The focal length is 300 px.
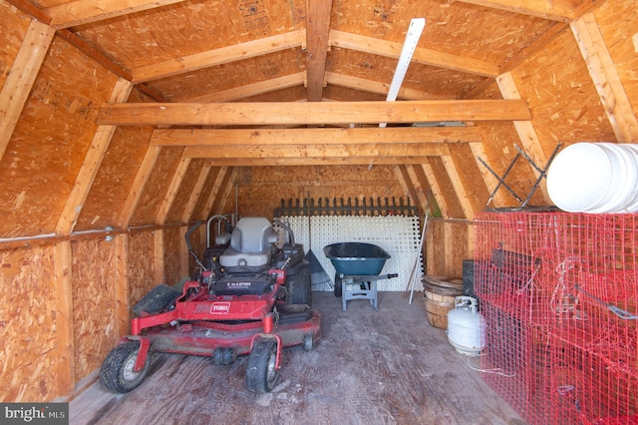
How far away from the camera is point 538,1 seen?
167cm

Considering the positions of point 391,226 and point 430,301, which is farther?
point 391,226

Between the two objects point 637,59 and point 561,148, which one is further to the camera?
point 561,148

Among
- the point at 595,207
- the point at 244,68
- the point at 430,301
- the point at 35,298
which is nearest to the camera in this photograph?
the point at 595,207

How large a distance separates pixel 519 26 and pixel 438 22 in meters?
0.50

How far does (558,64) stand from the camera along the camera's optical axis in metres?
1.96

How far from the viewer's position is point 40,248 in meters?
2.23

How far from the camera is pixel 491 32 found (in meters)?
2.06

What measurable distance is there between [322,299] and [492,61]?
396 cm

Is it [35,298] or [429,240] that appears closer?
[35,298]

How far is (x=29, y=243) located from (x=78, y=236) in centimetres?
43

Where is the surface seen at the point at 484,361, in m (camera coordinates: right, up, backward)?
(1.54, -1.38, -2.81)

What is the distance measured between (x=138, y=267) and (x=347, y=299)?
2.76 m

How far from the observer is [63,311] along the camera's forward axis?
7.76 feet

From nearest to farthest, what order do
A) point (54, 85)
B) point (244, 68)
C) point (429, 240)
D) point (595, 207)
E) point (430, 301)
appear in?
point (595, 207) < point (54, 85) < point (244, 68) < point (430, 301) < point (429, 240)

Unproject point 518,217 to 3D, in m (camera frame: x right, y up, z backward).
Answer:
(1.48, -0.04, -2.24)

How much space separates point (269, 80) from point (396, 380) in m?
3.04

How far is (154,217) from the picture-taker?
3.89 m

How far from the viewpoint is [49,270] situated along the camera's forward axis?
91.1 inches

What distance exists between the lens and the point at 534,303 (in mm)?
2115

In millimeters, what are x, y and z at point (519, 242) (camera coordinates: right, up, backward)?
(1599, -242, -2416)

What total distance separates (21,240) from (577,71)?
148 inches

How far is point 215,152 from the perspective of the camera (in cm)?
386
